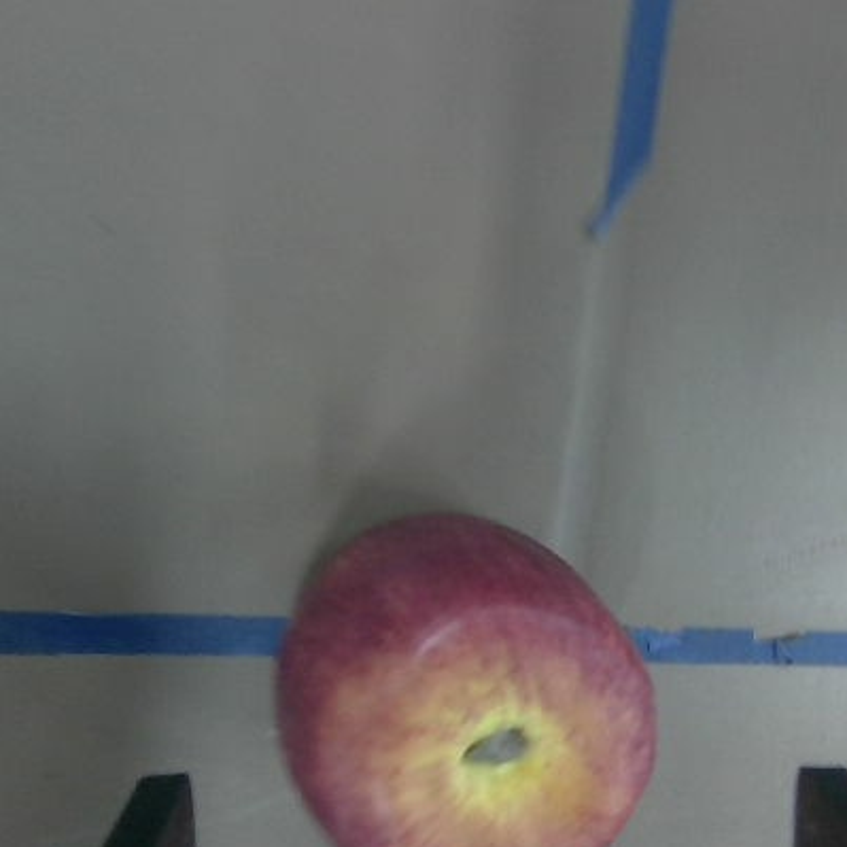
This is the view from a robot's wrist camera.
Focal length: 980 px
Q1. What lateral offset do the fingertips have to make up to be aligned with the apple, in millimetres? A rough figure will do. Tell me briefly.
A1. Close to 12 mm left.

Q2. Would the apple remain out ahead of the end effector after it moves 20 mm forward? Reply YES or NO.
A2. YES

